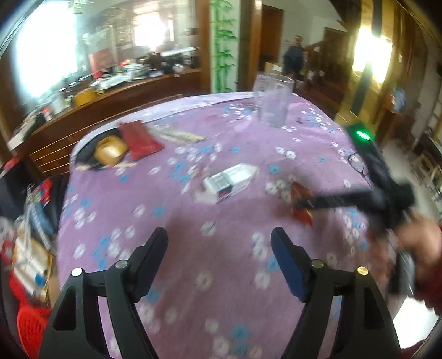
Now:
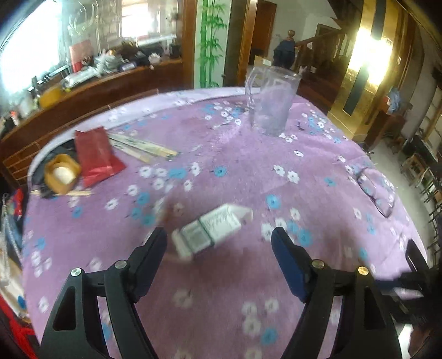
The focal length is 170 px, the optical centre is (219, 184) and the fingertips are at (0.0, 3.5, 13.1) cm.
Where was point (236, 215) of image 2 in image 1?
[248, 170]
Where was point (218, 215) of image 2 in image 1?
[235, 169]
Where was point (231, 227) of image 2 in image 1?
[244, 176]
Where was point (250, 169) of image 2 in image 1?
[258, 149]
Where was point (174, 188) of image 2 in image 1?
[203, 158]
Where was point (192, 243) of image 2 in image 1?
[218, 184]
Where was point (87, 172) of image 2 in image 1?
[133, 149]
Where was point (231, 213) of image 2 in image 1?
[245, 168]
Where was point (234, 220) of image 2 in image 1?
[247, 172]
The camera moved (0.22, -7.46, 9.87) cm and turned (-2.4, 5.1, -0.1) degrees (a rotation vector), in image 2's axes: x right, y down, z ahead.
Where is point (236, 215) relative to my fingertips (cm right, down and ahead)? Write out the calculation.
Match in image 1: (248, 170)
Lens distortion: small
Corrected for the turn = (248, 170) rotated by (2.4, -5.1, 0.1) degrees = (233, 163)
Shift in y = 163 - 215 = -52 px
Pixels from centre = 163 - 184 = -21 px
Depth = (focal length * move down - pixels from centre * move ahead) / shift = (170 * (-7.46) - (-21) * 9.87) / (-52) = (-1268.2 - (-207.27)) / (-52) = -1060.93 / (-52) = 20.4 cm
Right of the camera = (x - centre x) * depth / focal length = (236 - 219) * 20.4 / 170 = 2.0 cm
Down from the camera = (y - centre y) * depth / focal length = (215 - 184) * 20.4 / 170 = 3.7 cm
Offset = (right, down, depth) - fingertips = (2.0, 3.7, 20.4) - (0.0, 3.5, 13.1) = (2.0, 0.2, 7.3) cm
Between the fingers? no
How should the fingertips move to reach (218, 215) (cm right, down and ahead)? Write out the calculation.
Match in image 1: (235, 169)
Lens distortion: small
Corrected for the turn = (235, 169) rotated by (2.4, -5.1, 0.1) degrees = (220, 162)
Shift in y = 162 - 215 = -53 px
Pixels from centre = 162 - 184 = -22 px
Depth = (focal length * move down - pixels from centre * move ahead) / shift = (170 * (-7.46) - (-22) * 9.87) / (-53) = (-1268.2 - (-217.14)) / (-53) = -1051.06 / (-53) = 19.8 cm
Right of the camera = (x - centre x) * depth / focal length = (218 - 219) * 19.8 / 170 = -0.1 cm
Down from the camera = (y - centre y) * depth / focal length = (215 - 184) * 19.8 / 170 = 3.6 cm
Offset = (right, down, depth) - fingertips = (-0.1, 3.6, 19.8) - (0.0, 3.5, 13.1) = (-0.1, 0.1, 6.7) cm
Between the fingers? no
